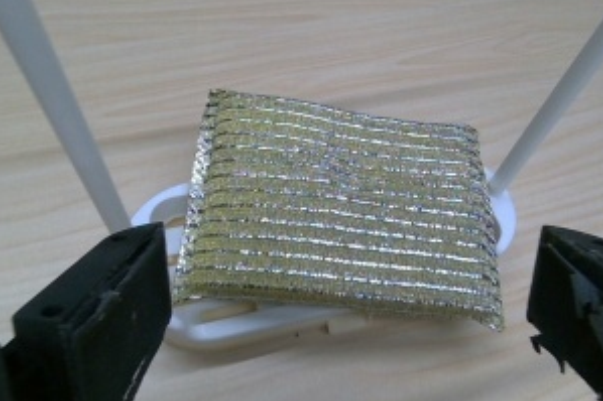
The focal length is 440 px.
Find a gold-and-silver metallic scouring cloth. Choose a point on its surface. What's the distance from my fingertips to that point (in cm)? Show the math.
Where the fingertips would meet: pixel (348, 252), depth ~ 11.4 cm
Gold-and-silver metallic scouring cloth: pixel (341, 210), depth ~ 16.9 cm
Ahead = object depth - fingertip depth = 16.9 - 11.4 = 5.5 cm
Right of the fingertips ~ 0.2 cm
Down from the fingertips ~ -1.3 cm
Distance = sqrt(ahead**2 + right**2 + down**2) = sqrt(5.5**2 + 0.2**2 + (-1.3)**2) = 5.7 cm
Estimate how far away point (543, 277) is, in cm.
9.1
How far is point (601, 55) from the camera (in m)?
0.128
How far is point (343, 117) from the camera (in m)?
0.188
